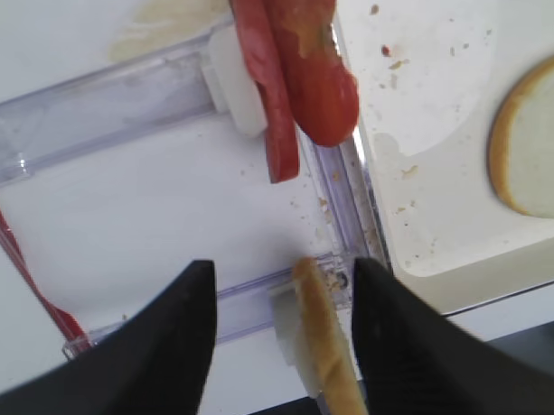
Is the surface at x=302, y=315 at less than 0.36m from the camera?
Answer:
yep
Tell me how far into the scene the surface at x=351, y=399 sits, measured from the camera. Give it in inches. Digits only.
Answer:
6.9
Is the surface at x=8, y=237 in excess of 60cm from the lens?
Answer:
nope
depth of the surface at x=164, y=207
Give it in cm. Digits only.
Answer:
23.2
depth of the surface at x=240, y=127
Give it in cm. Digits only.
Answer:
16.7
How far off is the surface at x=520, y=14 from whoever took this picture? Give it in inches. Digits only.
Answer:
8.0
